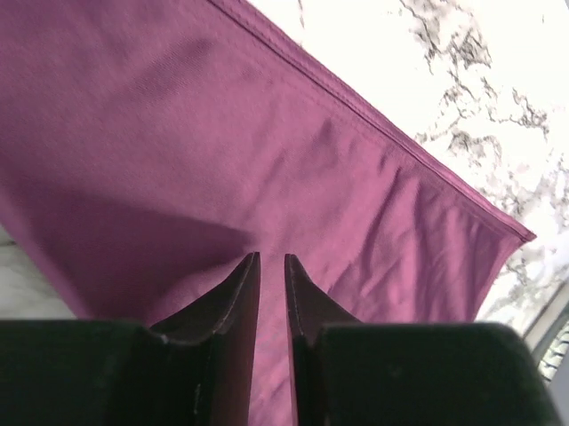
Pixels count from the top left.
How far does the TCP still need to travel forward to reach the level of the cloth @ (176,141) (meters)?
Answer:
Roughly 0.017 m ahead of the tips.
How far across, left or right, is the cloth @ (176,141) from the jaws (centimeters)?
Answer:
For the cloth @ (176,141): 3.2 cm left.
